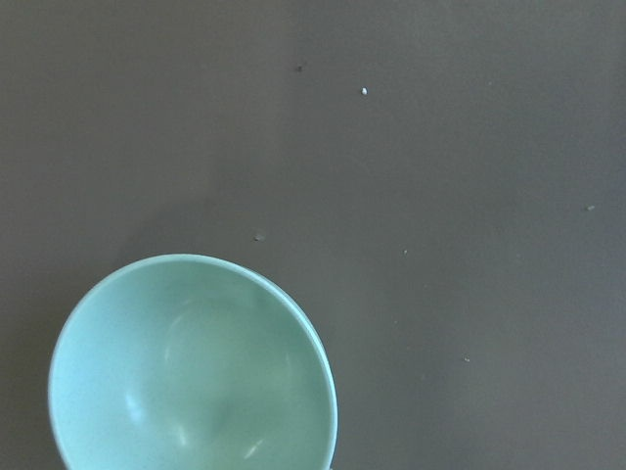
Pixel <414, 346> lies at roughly 238 millimeters from the camera.
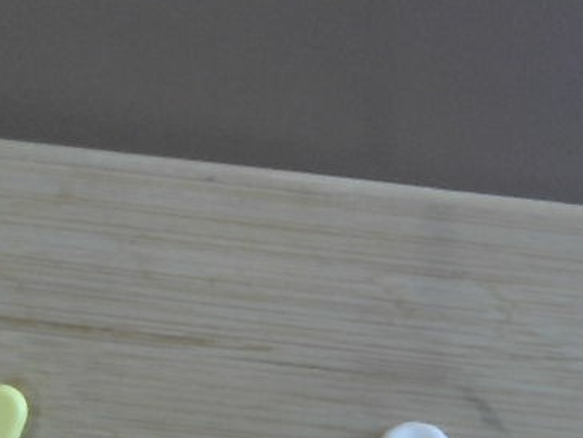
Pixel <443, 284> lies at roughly 157 millimeters from the camera.
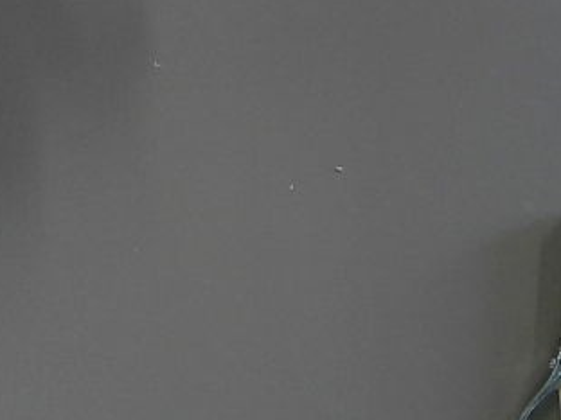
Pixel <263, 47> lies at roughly 361 millimeters from the camera.
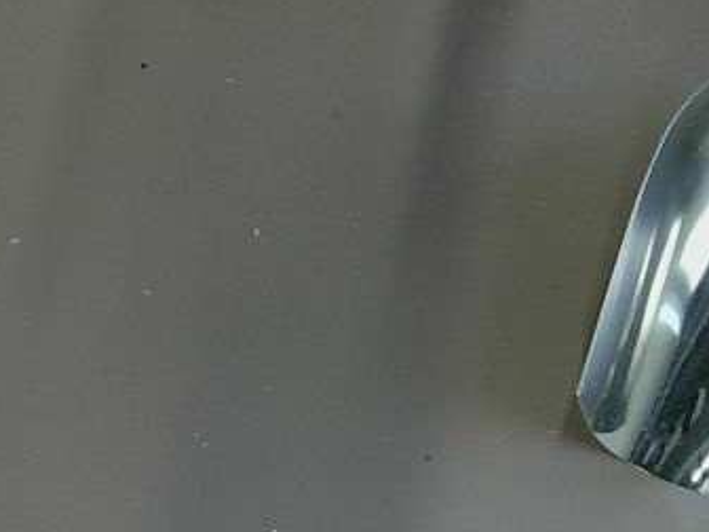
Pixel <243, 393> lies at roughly 343 millimeters from the camera.
